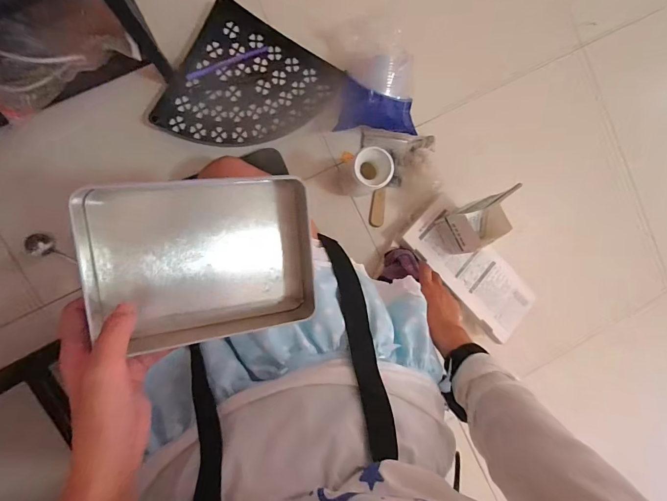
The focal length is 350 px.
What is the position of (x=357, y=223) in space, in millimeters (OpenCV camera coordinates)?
(50, -56, 723)

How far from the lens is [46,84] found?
49.8 centimetres

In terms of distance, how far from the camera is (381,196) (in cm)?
71.0

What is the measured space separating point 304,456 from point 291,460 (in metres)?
0.012

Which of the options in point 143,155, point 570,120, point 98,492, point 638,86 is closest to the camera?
point 98,492

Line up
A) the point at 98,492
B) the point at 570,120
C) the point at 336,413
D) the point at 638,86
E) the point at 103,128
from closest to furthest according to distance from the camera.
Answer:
the point at 98,492
the point at 336,413
the point at 103,128
the point at 570,120
the point at 638,86

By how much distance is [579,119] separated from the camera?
0.782m

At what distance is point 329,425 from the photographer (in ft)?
1.097

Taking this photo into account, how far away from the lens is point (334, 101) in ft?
2.175

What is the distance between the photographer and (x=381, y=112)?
0.656 meters

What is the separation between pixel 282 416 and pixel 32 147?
1.956 feet

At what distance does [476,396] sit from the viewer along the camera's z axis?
413 millimetres

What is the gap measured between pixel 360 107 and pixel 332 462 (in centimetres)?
57.4

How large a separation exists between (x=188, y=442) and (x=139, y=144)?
21.33 inches

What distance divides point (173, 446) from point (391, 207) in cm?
53.3

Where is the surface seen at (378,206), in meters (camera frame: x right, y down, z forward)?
(0.091, -0.089, 0.715)

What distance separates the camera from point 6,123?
1.707 ft

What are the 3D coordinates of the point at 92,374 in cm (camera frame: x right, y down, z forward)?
(-16.6, 8.5, 24.3)

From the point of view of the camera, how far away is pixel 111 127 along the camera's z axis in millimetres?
615

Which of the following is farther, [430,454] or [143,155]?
[143,155]

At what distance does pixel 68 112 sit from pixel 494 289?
0.813 metres

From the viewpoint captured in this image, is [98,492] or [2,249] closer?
[98,492]

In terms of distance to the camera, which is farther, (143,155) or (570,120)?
(570,120)
